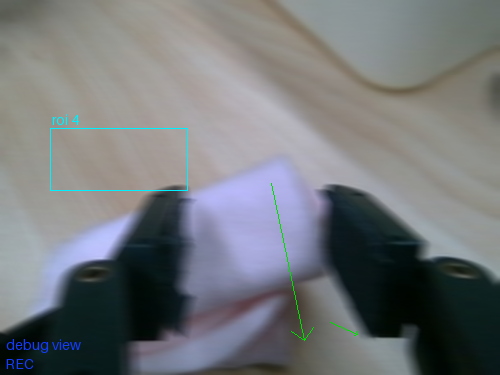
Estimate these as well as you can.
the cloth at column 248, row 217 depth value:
9.2 cm
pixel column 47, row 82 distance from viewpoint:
18.4 cm
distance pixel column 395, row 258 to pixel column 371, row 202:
2.2 cm
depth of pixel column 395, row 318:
7.1 cm
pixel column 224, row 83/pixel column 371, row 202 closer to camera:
Pixel column 371, row 202
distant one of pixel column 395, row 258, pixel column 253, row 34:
Pixel column 253, row 34
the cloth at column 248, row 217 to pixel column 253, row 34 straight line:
14.4 cm
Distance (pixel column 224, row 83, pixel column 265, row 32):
4.6 cm
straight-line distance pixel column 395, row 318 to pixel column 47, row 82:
20.3 cm
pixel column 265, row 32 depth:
19.9 cm
